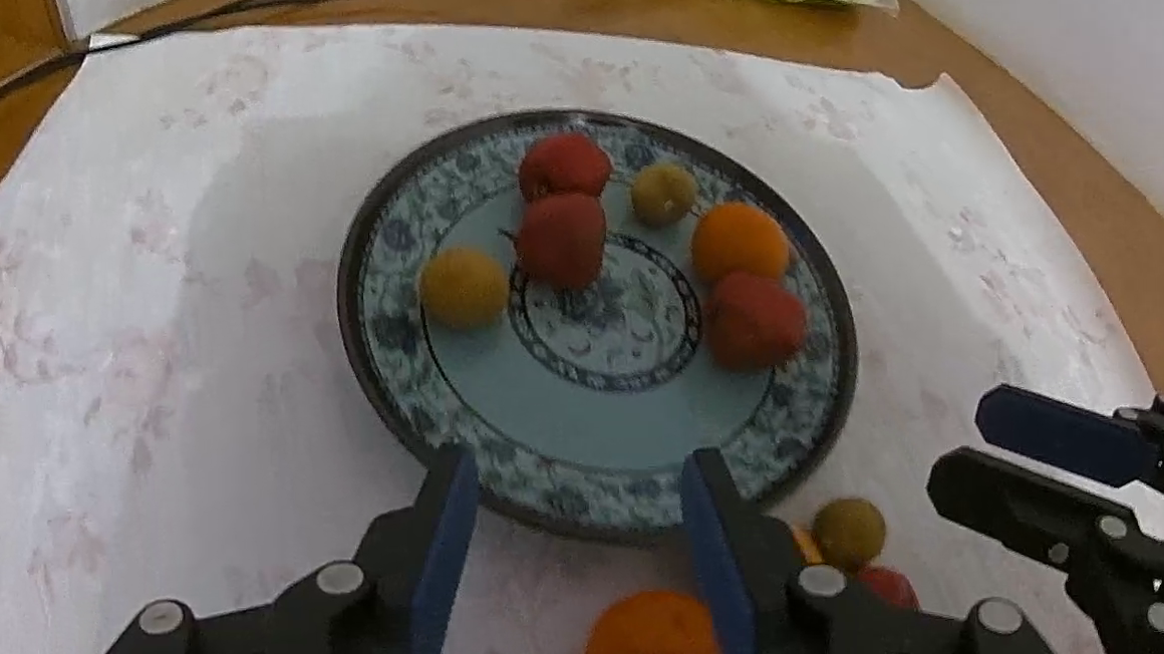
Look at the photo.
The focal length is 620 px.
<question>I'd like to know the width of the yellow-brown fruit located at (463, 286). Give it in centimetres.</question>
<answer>2.7 centimetres</answer>
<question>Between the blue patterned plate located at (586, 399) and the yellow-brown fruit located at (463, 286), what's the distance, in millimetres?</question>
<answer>51 millimetres</answer>
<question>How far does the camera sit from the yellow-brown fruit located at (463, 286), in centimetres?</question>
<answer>17.9 centimetres</answer>
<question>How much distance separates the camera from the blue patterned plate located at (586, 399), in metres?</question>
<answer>0.187 metres</answer>
